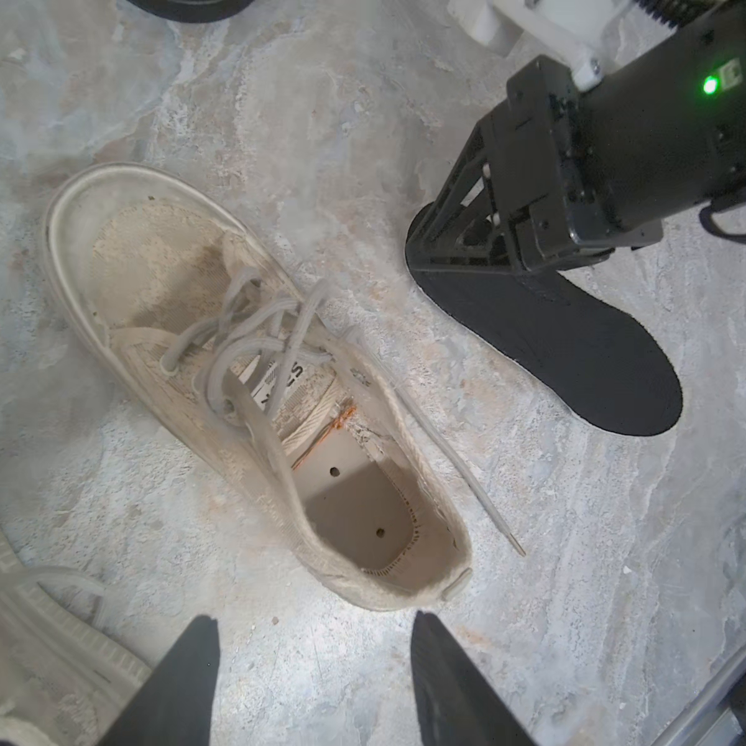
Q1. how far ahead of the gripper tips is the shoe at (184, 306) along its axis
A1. approximately 13.2 centimeters

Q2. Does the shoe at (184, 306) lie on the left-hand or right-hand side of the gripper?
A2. left

